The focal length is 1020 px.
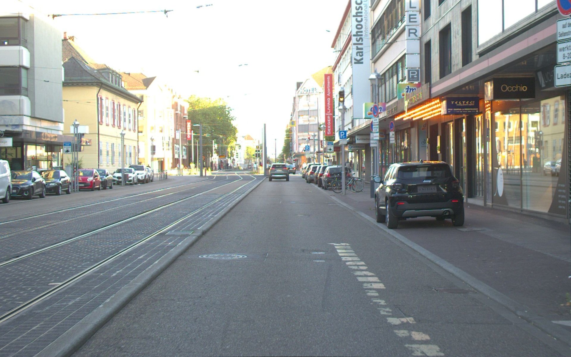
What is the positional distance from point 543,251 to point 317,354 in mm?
9895

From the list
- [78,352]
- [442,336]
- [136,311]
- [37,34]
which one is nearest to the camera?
[78,352]

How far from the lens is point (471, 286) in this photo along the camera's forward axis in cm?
1308

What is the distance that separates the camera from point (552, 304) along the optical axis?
1102cm

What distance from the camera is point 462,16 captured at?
36563 mm

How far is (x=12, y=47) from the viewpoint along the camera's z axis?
66.7 m

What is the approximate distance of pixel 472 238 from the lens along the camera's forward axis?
797 inches

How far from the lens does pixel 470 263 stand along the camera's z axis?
15678 mm

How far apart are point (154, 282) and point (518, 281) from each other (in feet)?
15.2

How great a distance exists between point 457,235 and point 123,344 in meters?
13.5

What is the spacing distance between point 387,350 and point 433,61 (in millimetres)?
36742

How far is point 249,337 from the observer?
894 cm

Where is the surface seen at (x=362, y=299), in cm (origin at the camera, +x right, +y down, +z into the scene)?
(90, 140, 1159)

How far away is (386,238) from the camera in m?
21.3

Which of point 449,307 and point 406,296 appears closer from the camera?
point 449,307

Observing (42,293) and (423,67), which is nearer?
(42,293)

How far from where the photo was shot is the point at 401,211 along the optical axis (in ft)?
76.5

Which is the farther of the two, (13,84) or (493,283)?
(13,84)

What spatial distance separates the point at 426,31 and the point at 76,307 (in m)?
37.6

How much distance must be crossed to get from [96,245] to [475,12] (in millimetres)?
20760

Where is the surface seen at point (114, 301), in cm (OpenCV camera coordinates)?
(-176, 131, 1062)

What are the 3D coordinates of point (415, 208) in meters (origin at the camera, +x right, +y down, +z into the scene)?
(2.99, 0.76, 23.14)

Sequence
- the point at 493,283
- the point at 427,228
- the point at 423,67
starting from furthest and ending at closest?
the point at 423,67 → the point at 427,228 → the point at 493,283
